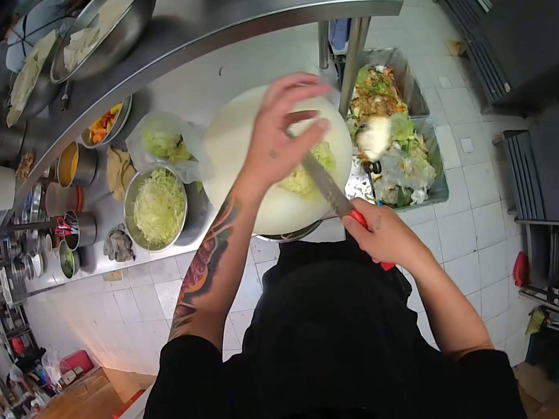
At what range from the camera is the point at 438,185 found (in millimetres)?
802

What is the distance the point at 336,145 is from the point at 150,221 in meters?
0.54

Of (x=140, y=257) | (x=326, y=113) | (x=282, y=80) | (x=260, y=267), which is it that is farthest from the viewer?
(x=260, y=267)

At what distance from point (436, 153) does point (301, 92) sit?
0.76 m

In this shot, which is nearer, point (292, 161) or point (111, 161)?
point (292, 161)

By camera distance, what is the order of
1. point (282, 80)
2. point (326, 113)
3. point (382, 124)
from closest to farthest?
point (282, 80), point (382, 124), point (326, 113)

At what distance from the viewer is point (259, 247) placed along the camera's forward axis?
1507 mm

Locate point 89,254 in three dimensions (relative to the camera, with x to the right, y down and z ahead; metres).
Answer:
(-0.814, 0.168, 0.798)

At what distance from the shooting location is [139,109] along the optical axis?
75.9 centimetres

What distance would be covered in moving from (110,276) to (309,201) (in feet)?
5.19

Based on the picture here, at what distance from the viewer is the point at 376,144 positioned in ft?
1.11

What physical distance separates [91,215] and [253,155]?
86.9 centimetres

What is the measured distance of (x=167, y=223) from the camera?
660mm

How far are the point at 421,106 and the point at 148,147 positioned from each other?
0.97m

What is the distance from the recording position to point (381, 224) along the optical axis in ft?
1.13

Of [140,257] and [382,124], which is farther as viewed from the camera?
[140,257]

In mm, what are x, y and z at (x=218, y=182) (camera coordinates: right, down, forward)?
(-145, -65, 572)

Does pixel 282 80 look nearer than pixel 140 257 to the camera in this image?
Yes

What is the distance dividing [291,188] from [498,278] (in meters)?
1.73

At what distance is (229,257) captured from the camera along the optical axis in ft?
1.18

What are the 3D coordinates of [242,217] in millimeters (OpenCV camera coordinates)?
(-52, 11, 346)

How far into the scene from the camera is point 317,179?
45.0 cm

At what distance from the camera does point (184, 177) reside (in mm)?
600
